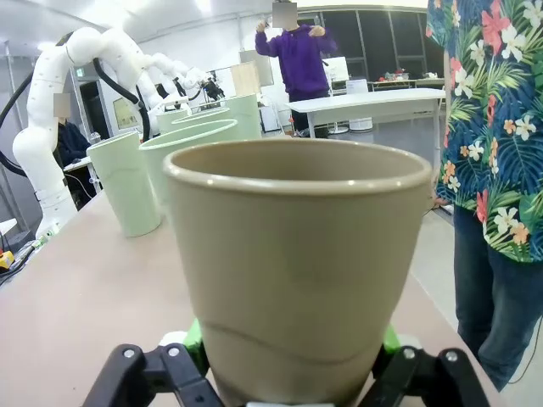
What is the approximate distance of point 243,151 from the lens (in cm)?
11.6

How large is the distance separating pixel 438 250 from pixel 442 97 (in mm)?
972

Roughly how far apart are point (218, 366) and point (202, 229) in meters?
0.05

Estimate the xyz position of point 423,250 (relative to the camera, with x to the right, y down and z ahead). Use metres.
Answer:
(0.960, 0.237, 1.741)

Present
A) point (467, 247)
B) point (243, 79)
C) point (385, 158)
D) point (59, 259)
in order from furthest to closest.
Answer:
1. point (243, 79)
2. point (467, 247)
3. point (59, 259)
4. point (385, 158)

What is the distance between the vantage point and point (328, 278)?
0.06 m

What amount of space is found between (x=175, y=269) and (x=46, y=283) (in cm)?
23.2

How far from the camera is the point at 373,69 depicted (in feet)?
18.17

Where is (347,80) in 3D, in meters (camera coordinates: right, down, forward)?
(1.330, -2.337, 4.883)

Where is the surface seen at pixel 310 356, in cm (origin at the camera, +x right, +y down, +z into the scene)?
(1.0, 3.8, 7.4)

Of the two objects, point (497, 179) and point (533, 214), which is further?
point (497, 179)

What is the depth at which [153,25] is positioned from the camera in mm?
4420

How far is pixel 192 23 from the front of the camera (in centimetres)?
491.7

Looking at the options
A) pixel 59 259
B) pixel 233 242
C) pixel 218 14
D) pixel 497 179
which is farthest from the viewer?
pixel 218 14

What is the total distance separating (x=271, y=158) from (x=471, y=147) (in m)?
0.45

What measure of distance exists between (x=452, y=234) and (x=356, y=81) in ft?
11.95

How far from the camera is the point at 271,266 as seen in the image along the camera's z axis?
6.2cm

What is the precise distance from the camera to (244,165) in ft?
0.39

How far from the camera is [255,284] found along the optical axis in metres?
0.07

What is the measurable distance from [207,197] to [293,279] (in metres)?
0.03

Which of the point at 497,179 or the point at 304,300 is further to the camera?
the point at 497,179

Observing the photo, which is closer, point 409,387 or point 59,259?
point 409,387

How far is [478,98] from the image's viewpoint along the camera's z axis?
373 mm
